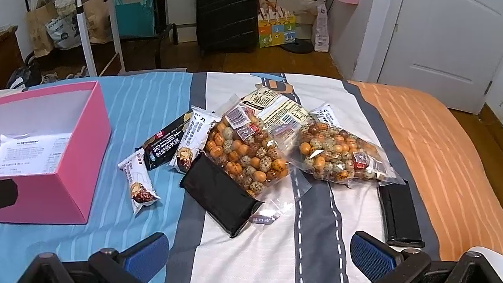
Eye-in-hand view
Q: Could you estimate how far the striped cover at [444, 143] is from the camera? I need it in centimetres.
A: 47.6 centimetres
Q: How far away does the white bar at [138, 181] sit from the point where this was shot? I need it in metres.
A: 0.361 metres
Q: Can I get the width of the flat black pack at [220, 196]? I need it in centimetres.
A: 5.6 centimetres
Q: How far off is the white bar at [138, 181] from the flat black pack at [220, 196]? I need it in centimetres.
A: 11.6 centimetres
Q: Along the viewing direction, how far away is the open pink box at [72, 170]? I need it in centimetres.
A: 30.3 centimetres
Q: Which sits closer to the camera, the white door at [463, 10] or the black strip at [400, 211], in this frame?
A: the black strip
